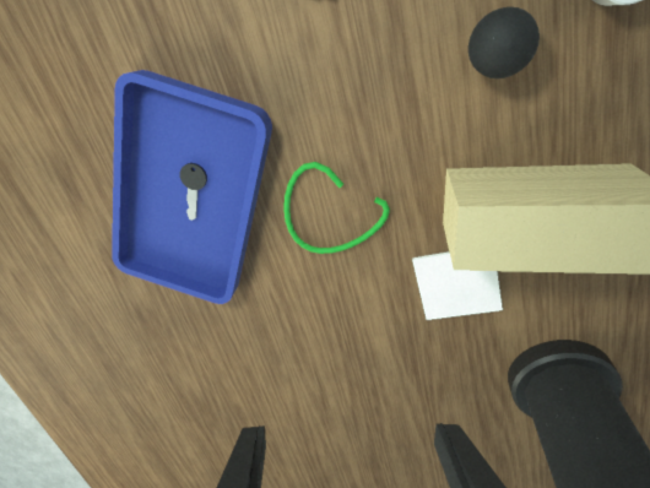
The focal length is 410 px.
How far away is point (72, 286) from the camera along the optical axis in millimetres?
439

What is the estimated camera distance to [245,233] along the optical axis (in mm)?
356

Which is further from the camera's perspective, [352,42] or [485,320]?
[485,320]

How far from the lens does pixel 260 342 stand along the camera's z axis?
0.44 metres

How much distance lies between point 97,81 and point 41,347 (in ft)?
1.15

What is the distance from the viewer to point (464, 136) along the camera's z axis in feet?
1.00

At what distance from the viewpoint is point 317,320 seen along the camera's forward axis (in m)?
0.41

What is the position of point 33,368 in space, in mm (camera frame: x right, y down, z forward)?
(-373, 159, 519)

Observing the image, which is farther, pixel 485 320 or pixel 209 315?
pixel 209 315

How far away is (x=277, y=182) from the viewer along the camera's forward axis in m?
0.34

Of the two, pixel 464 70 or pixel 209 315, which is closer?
pixel 464 70

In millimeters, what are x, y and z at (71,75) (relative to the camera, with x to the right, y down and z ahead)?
(-204, -136, 328)

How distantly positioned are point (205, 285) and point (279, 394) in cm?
16.0

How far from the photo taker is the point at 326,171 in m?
0.33

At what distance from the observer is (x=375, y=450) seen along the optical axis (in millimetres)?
490

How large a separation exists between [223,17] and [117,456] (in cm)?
59.6

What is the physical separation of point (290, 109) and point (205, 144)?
0.08 meters
